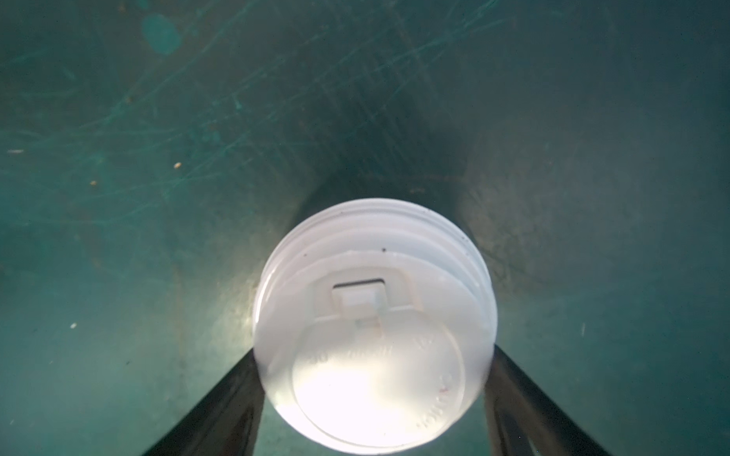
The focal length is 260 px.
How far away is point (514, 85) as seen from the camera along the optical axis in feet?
0.308

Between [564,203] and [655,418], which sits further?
[655,418]

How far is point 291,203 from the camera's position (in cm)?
10.8

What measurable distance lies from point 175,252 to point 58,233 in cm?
5.1

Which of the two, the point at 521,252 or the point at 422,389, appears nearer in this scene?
the point at 422,389

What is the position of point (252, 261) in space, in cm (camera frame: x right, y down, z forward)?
(-4.9, 1.4, 11.6)

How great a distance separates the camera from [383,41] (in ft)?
0.299

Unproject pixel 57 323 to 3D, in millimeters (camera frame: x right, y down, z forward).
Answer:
(-147, 43, 127)

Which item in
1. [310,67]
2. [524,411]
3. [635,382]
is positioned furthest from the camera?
[635,382]

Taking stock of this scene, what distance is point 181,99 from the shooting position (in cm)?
9.8

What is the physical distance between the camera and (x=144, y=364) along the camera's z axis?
13.2cm

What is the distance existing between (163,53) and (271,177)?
0.180 feet

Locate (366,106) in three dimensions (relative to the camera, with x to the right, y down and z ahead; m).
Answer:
(0.001, -0.042, 0.097)

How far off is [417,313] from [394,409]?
0.111 ft

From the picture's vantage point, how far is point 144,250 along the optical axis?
0.379ft

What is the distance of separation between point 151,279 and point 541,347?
0.590 ft

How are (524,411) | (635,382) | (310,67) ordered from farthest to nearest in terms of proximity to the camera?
(635,382), (310,67), (524,411)

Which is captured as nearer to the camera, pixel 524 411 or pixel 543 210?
pixel 524 411

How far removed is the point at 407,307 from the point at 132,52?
129 millimetres

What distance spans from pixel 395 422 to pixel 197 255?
0.331ft

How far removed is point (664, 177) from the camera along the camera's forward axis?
10.0 cm

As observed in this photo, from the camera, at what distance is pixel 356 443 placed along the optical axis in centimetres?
9.3

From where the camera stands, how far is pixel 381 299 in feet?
0.278
